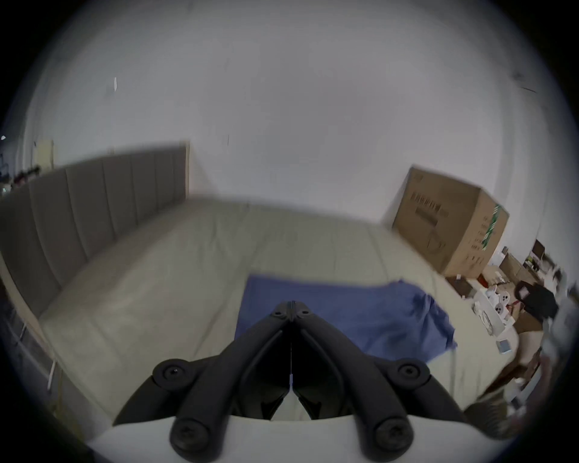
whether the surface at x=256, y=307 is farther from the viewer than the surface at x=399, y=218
no
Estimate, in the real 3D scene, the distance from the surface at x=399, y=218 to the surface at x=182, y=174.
Close to 1510 mm.
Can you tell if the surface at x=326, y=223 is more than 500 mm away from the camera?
yes
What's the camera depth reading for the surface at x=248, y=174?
1014 mm.
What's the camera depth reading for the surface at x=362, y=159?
Approximately 967 mm.
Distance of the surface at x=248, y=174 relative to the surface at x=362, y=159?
About 723 mm, straight-line.
